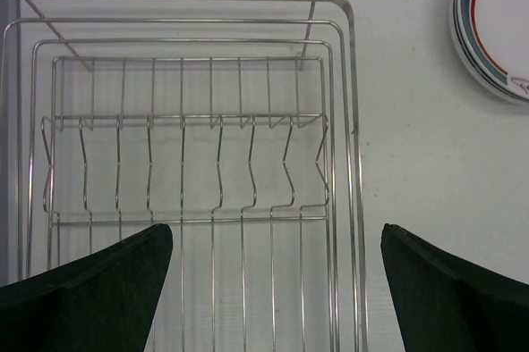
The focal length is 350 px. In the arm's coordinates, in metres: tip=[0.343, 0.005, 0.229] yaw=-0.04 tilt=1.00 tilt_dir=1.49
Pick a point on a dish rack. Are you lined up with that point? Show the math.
Dish rack: at (185, 108)
Going straight down, the gripper lands at: (271, 232)
Offset right in the image: about -0.093 m
Offset up in the image: about 0.134 m
Image right, in the arm's axes = (cos(yaw), sin(yaw)) = (cos(-0.04), sin(-0.04)) = (0.999, -0.040)
Image up, in the arm's axes = (-sin(yaw), cos(yaw)) = (0.040, 0.999)
Move = offset right * image right + offset up * image up = -0.093 * (0.999, -0.040) + 0.134 * (0.040, 0.999) = (-0.088, 0.138) m
Target = tip + move = (0.343, 0.005) + (-0.088, 0.138) = (0.255, 0.143) m
Distance to move = sqrt((-0.088)^2 + 0.138^2) = 0.164 m
Lined up (within 0.02 m)? 0.164 >= 0.02, so no
